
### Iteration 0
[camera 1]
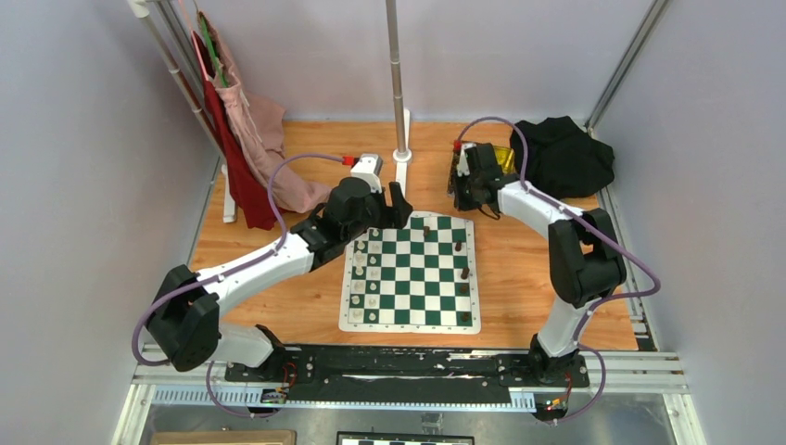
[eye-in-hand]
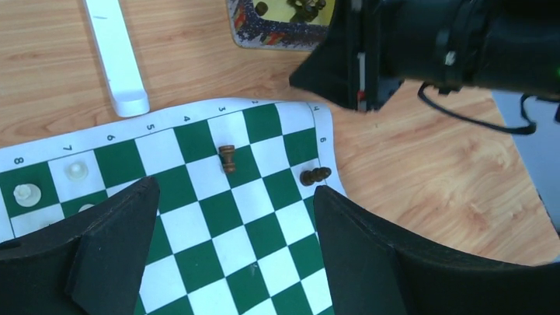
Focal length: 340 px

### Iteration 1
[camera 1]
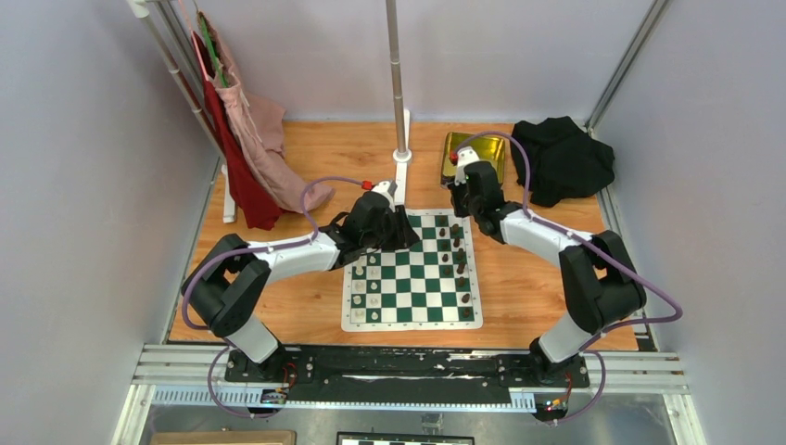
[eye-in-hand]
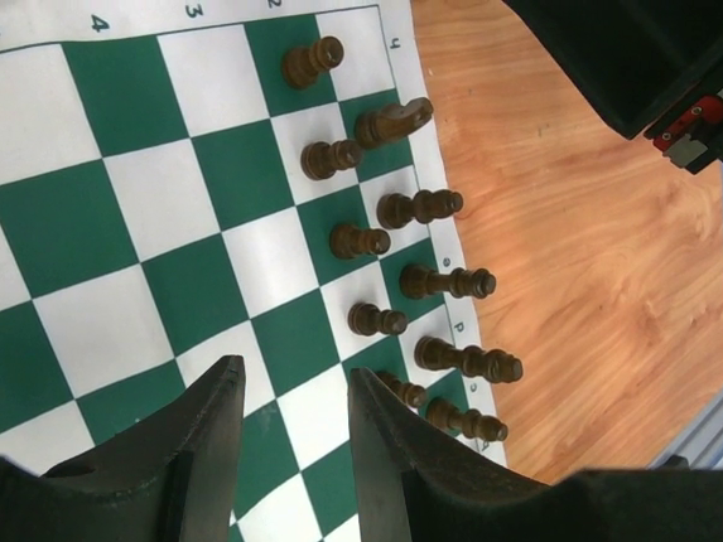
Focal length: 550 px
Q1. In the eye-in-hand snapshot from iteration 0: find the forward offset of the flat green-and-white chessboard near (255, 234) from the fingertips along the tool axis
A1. 0.066 metres

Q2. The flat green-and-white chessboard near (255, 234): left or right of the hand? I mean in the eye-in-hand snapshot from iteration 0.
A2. right

